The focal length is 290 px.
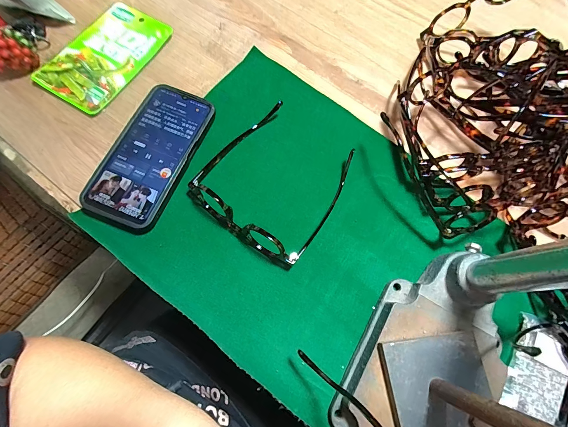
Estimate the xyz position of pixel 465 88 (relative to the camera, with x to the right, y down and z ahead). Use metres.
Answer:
(0.202, -0.139, 0.325)

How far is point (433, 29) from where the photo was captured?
402mm

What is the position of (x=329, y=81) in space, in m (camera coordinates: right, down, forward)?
(0.059, -0.170, 0.380)

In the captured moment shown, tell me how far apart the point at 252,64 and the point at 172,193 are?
200 mm

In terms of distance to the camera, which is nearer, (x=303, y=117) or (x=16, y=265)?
(x=303, y=117)

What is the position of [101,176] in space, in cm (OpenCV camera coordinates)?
(-18.9, -3.9, 30.3)

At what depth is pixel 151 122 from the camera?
330 millimetres

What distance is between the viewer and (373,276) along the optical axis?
30.0 cm

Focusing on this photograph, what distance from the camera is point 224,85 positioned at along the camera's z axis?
369mm

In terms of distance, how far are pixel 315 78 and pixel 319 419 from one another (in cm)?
37.6

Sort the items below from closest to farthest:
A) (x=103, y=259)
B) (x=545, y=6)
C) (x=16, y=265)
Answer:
(x=545, y=6)
(x=16, y=265)
(x=103, y=259)

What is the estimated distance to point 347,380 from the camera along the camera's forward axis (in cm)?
26.1

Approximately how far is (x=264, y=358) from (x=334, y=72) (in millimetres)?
351

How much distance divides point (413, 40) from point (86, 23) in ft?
1.505

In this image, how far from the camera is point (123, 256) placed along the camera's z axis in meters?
0.289

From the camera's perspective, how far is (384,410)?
23.7 centimetres

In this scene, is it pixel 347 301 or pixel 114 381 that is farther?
pixel 347 301

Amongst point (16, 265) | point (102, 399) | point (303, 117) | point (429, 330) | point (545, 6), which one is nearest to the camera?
point (102, 399)

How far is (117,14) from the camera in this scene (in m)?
0.400

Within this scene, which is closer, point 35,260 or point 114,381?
point 114,381

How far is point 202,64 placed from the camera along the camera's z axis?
382 millimetres

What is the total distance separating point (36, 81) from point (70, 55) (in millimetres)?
54

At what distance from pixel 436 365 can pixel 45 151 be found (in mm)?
452
